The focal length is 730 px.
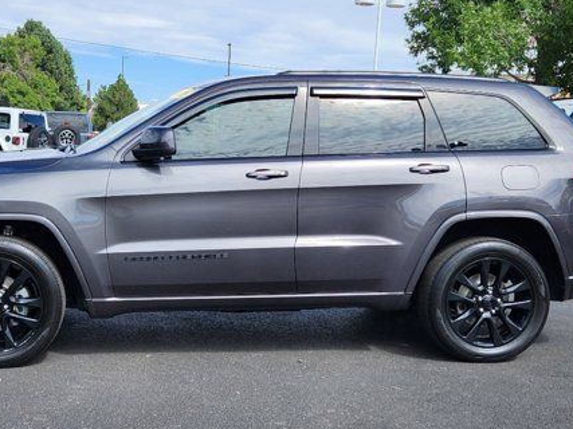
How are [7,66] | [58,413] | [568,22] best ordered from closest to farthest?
[58,413] < [568,22] < [7,66]

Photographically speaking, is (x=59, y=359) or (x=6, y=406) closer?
(x=6, y=406)

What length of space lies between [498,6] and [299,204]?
12482mm

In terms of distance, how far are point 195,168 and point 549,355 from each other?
8.56 feet

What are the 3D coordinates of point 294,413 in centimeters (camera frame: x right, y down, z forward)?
(4, 101, 373)

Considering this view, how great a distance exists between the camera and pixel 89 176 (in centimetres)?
422

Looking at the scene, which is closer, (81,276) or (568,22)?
(81,276)

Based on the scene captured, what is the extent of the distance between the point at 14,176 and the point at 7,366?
1128 mm

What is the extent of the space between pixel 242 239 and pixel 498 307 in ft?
5.43

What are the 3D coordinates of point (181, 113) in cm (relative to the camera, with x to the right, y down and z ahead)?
(-64, -62, 443)

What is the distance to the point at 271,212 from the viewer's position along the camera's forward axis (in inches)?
170

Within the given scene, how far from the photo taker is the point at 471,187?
450cm

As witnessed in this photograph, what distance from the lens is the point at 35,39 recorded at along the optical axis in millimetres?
61402

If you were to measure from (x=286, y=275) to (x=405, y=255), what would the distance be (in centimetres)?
73

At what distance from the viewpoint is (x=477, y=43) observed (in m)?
14.6

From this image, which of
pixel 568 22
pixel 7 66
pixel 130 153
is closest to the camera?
pixel 130 153

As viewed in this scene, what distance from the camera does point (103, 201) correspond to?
4.20 metres

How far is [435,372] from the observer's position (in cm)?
445

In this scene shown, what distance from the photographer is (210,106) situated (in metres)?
4.45

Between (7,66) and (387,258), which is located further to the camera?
(7,66)

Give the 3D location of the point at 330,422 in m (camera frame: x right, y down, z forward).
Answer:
(0.22, 1.02, 3.62)

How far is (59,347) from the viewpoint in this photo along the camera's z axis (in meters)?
4.71

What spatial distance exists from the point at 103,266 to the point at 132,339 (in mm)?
913
